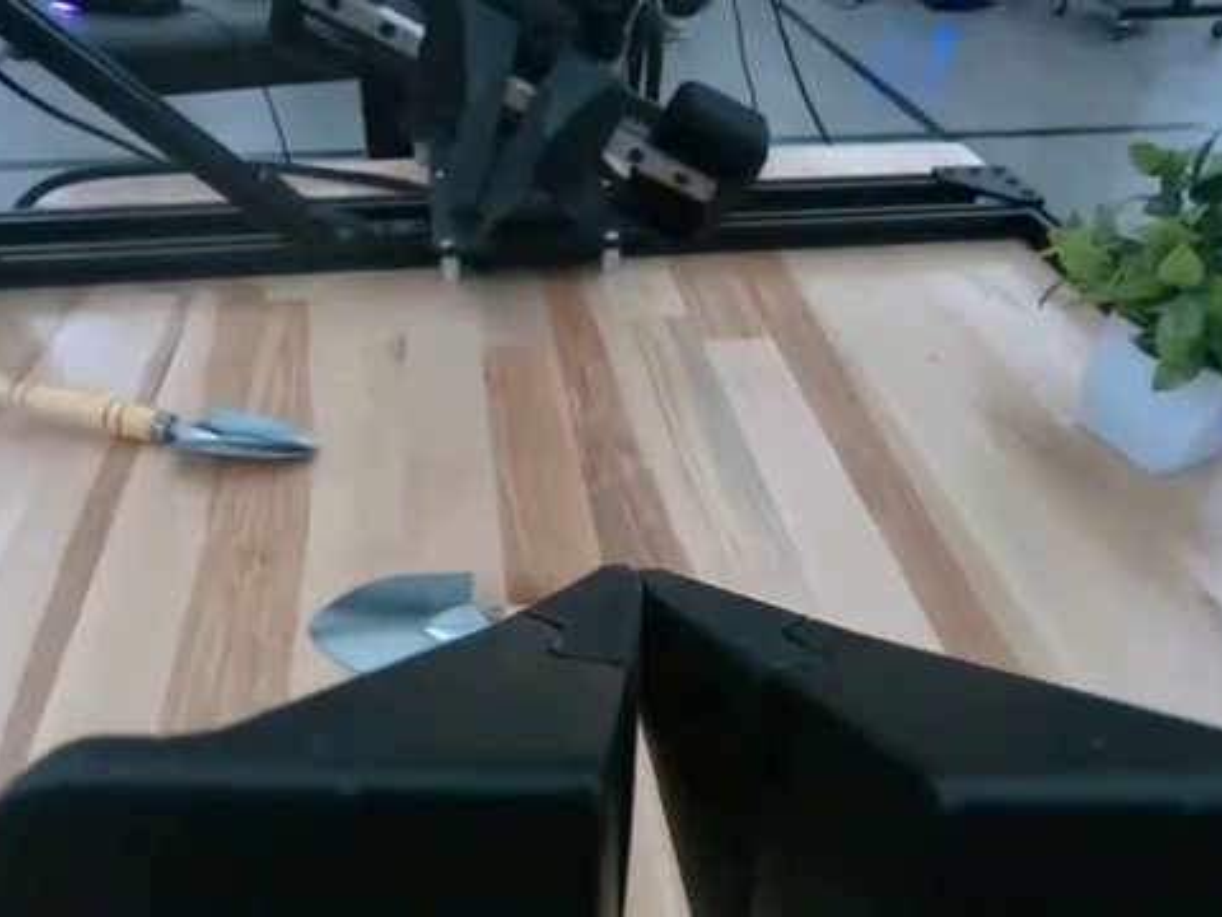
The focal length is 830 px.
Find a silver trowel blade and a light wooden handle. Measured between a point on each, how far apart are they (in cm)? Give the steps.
Silver trowel blade: at (390, 620), depth ≈ 33.7 cm
Light wooden handle: at (85, 408), depth ≈ 41.2 cm
Difference in the image plane ≈ 19.2 cm
Depth difference = 41.2 − 33.7 = 7.5 cm
Distance = √(difference in the image plane² + depth difference²) = √(19.2² + 7.5²) = 20.6 cm
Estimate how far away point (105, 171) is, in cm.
63.3
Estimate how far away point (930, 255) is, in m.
0.582
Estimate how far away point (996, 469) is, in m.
0.418
